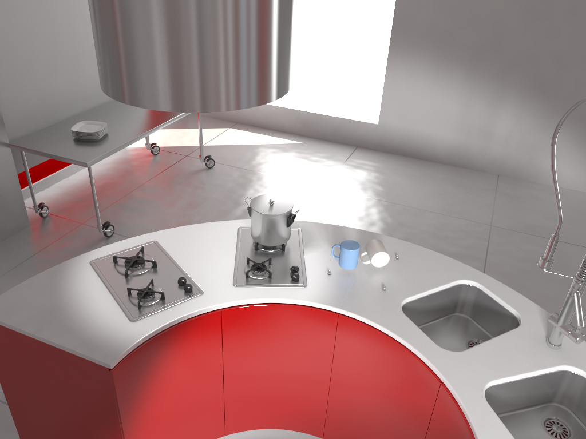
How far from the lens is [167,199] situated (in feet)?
14.5

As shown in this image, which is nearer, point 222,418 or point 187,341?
point 187,341

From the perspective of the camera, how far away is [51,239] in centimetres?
380

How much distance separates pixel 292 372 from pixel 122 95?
52.1 inches

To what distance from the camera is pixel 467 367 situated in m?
1.72

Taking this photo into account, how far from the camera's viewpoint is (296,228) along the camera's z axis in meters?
2.43

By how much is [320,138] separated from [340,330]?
401 centimetres

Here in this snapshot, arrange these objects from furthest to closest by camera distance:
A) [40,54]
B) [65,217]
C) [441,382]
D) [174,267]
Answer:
[65,217], [40,54], [174,267], [441,382]

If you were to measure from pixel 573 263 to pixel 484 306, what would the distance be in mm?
2194

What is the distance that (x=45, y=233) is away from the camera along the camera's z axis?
3.87 metres

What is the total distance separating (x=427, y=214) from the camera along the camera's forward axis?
4.41 metres

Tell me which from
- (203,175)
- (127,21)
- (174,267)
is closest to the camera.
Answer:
(127,21)

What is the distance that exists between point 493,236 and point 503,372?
2.63 metres

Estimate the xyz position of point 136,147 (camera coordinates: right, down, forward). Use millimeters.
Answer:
(-1649, -763, 5348)

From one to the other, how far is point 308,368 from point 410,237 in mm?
2163

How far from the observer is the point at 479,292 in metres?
2.13

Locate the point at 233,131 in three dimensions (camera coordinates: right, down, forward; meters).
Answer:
(-0.69, -1.02, 5.88)

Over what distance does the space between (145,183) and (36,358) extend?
2.98 meters

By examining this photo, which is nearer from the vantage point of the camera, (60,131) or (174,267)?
(174,267)

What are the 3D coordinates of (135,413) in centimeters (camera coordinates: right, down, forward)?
(-58, 72, 187)

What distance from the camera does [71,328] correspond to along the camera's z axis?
1786mm

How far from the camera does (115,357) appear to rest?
1.68 metres

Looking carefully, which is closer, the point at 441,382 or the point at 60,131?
the point at 441,382
